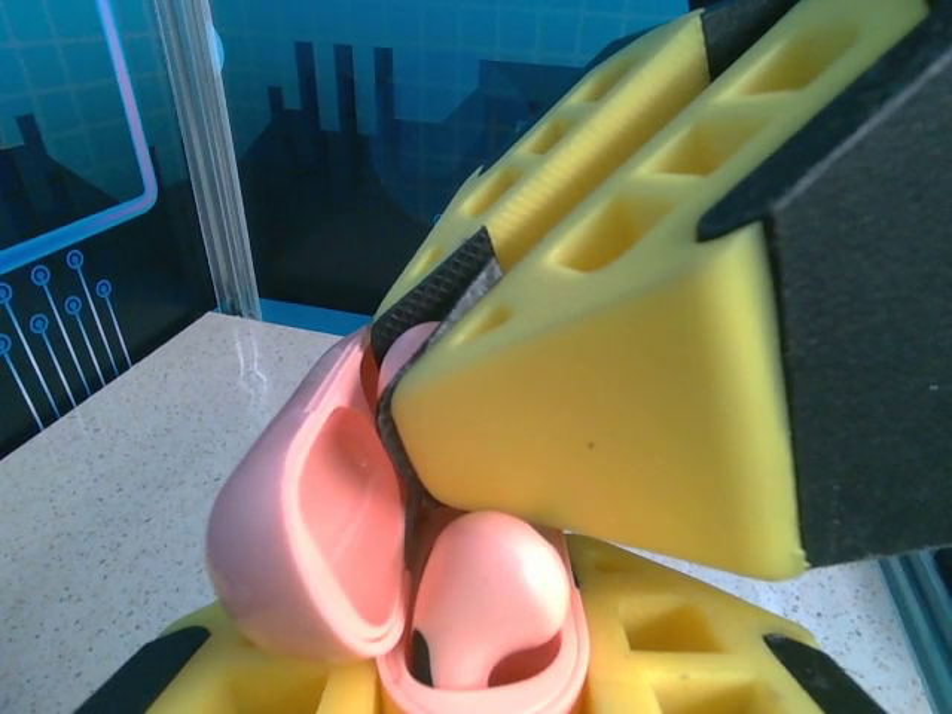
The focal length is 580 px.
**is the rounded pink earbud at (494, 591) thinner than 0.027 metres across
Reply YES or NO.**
YES.

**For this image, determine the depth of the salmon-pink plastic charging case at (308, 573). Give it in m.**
~0.045 metres.

